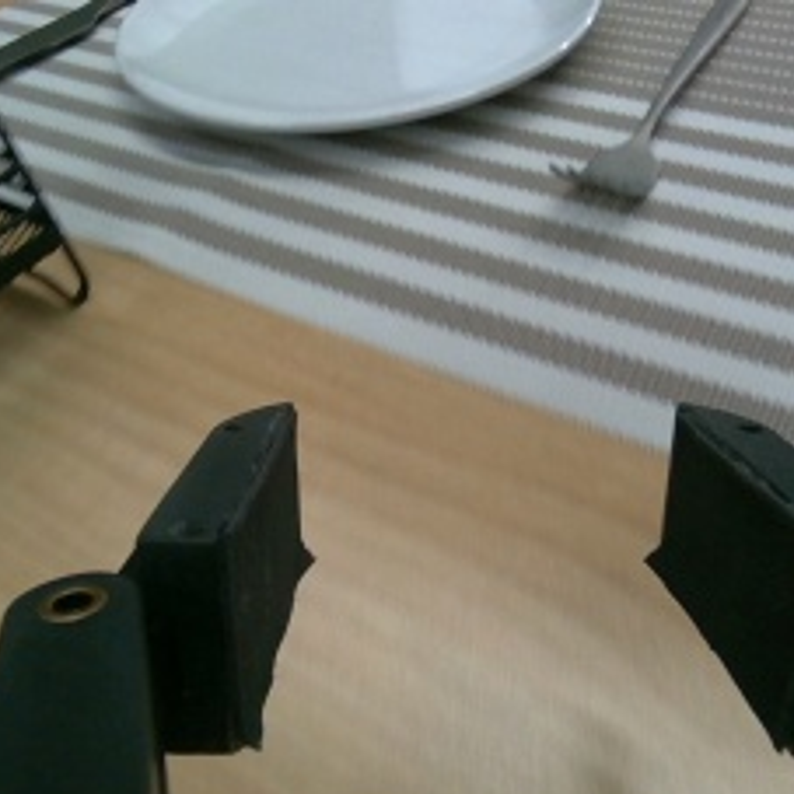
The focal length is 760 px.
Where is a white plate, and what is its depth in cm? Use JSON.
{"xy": [257, 64], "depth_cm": 31.6}
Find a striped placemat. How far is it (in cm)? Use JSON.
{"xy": [743, 299], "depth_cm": 20.7}
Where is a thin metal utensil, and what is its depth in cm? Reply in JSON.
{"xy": [617, 169], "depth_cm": 24.7}
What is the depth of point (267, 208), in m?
0.256
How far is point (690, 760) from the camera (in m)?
0.136
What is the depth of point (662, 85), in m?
0.275
